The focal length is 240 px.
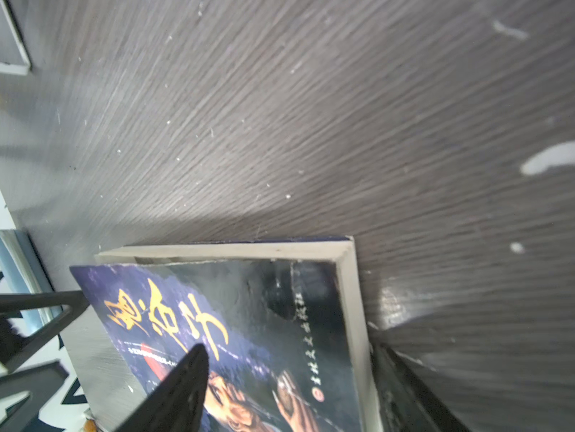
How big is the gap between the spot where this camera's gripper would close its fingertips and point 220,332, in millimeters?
41

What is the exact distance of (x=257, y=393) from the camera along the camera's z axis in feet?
0.380

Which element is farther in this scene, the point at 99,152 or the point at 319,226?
the point at 99,152

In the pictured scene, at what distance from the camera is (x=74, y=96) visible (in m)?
0.199

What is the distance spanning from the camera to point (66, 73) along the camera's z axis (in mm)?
198

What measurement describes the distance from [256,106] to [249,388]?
123 mm

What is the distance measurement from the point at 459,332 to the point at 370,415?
0.146 ft

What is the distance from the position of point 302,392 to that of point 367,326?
0.036m

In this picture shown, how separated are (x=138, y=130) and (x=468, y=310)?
0.623 feet

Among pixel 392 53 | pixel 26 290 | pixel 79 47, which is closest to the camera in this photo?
pixel 392 53

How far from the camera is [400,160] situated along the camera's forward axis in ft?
0.248

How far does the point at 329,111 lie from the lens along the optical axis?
8.5cm

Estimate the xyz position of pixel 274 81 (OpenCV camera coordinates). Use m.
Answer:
(-0.005, -0.049, 0.095)

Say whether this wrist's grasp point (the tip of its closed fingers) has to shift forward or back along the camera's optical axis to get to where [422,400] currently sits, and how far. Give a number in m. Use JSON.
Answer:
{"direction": "back", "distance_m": 0.029}

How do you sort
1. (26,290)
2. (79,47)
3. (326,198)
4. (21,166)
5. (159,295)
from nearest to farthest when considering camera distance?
1. (326,198)
2. (159,295)
3. (79,47)
4. (21,166)
5. (26,290)

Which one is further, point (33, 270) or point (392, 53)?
point (33, 270)

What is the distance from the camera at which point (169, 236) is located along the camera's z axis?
166 mm

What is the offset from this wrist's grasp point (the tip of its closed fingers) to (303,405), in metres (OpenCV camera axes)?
(0.006, 0.021, 0.004)

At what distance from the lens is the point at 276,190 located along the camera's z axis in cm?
10.6

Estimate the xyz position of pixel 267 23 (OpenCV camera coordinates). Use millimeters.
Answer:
(-7, -67, 91)

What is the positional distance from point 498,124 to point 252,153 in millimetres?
84

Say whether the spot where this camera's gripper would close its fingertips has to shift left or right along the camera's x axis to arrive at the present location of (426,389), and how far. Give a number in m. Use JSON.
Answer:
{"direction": "right", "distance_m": 0.039}

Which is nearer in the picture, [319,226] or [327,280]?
[327,280]

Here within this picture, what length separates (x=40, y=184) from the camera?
31.9cm

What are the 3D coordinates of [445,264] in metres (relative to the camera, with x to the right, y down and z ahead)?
(0.049, 0.014, 0.074)

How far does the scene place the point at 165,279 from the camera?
0.421ft

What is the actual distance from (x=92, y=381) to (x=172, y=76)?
1.714 feet
